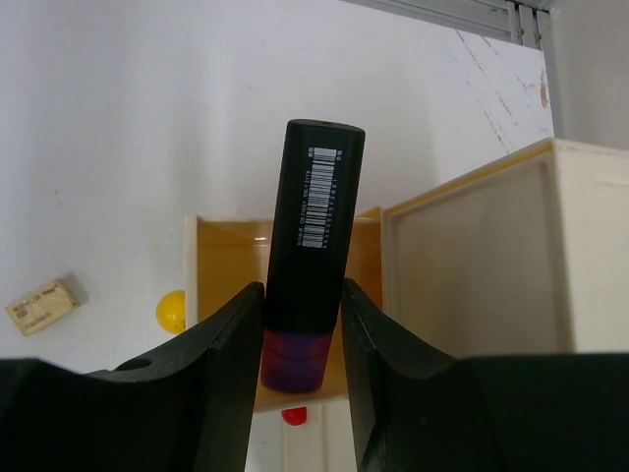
<question>What's the approach-axis offset to the small tan eraser at (44, 305) from the fingertips?</question>
<answer>4.3 centimetres</answer>
<question>How far must the jaws travel forward to reach the level of the black marker at (319, 174)?</question>
<answer>0.9 centimetres</answer>
<question>Say the depth of the purple cap at (293, 358).</question>
<answer>14.0 centimetres</answer>
<question>Which way should I jog the tool to line it up with the small tan eraser at (44, 305), left or right?</question>
<answer>left</answer>
